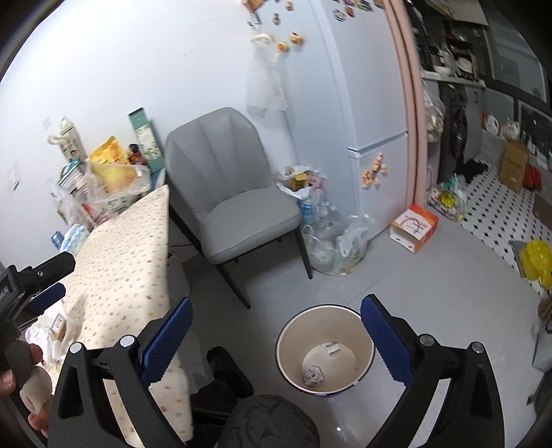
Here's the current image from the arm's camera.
Comparing the spot at (212, 271) and the spot at (217, 187), the smaller distance from the camera belongs to the spot at (217, 187).
Straight-line distance, the spot at (197, 244) to the spot at (316, 258): 72.4 centimetres.
Out of the spot at (197, 244) and the spot at (316, 258), closest to the camera is the spot at (316, 258).
The depth of the spot at (302, 265) is 119.4 centimetres.
Out of the spot at (357, 71) and the spot at (261, 54), the one further from the camera is the spot at (261, 54).
A string stretched from the spot at (261, 54) to the spot at (212, 271) would measure 137.7 centimetres.
